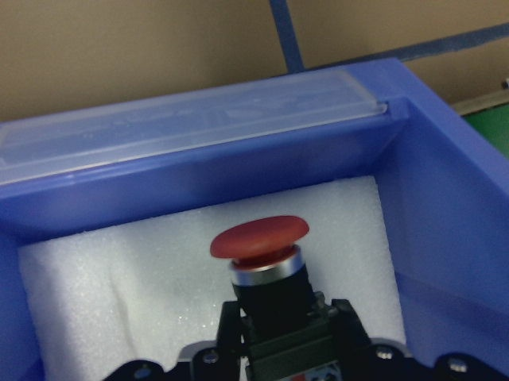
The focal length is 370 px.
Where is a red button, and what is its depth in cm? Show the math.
Pixel: (264, 240)
Edge pixels: (211, 249), (304, 234)
Size in pixels = sqrt((304 - 211)^2 + (249 - 234)^2) = 94 px
Physical size ≈ 3.7 cm
Depth = focal length * physical size / size in pixels = 370 * 3.7 / 94 = 14.6 cm
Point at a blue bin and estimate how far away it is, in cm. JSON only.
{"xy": [94, 168], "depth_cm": 13.1}
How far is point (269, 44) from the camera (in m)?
0.212
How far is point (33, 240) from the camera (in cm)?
16.3
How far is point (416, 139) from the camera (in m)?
0.150
